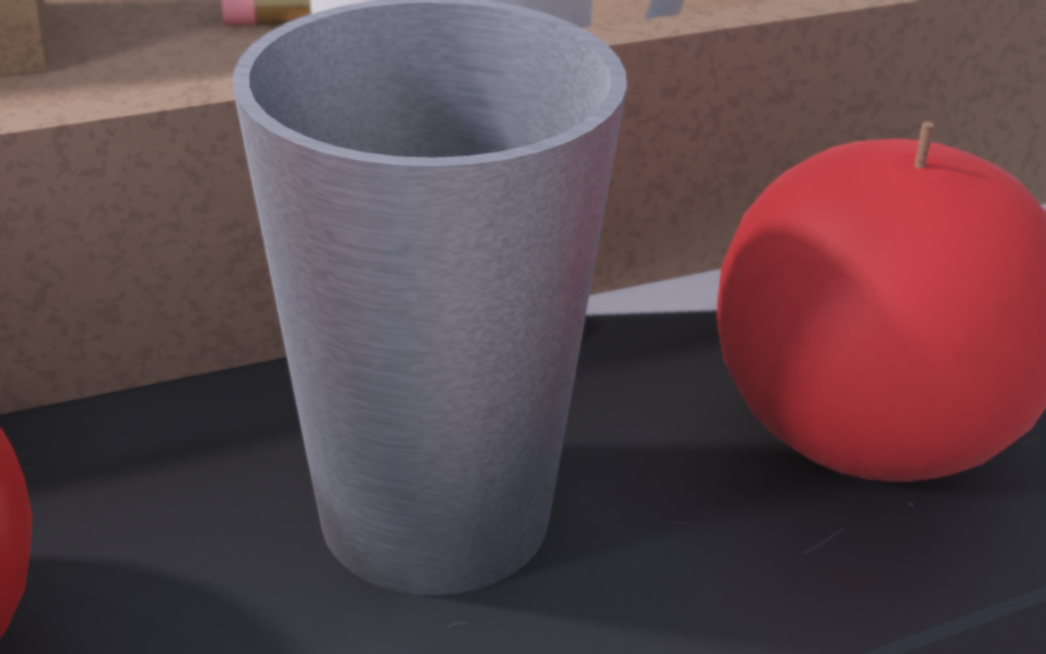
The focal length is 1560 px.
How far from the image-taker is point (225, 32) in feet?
1.87

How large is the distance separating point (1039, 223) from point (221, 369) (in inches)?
7.99

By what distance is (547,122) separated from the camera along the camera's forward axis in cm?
32.5

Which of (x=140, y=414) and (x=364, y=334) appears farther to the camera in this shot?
(x=140, y=414)

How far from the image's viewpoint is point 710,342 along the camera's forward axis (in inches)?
16.44

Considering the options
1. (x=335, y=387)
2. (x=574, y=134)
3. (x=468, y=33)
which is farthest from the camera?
(x=468, y=33)

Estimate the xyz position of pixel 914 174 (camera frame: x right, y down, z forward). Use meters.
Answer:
(0.085, -0.033, 0.340)

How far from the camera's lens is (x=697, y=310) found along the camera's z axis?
43.0 centimetres

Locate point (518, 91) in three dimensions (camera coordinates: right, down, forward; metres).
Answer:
(-0.001, -0.050, 0.327)

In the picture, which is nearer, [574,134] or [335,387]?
[574,134]

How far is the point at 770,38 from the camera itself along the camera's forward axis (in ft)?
1.35

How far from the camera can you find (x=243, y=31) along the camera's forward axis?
1.873 ft

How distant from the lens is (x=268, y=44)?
0.997 feet

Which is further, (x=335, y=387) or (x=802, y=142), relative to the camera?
(x=802, y=142)

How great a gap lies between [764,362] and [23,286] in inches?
6.85

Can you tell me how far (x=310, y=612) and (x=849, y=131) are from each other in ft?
0.69

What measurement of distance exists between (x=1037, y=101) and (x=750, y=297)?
16.4cm

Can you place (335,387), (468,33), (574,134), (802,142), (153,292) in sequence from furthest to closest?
1. (802,142)
2. (153,292)
3. (468,33)
4. (335,387)
5. (574,134)

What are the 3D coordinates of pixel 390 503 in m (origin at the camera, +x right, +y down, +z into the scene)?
(-0.027, 0.036, 0.319)

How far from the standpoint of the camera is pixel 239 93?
28.6cm

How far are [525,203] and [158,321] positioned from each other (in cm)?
14.5

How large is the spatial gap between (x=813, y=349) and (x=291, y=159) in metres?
0.12

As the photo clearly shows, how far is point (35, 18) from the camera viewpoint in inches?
20.70
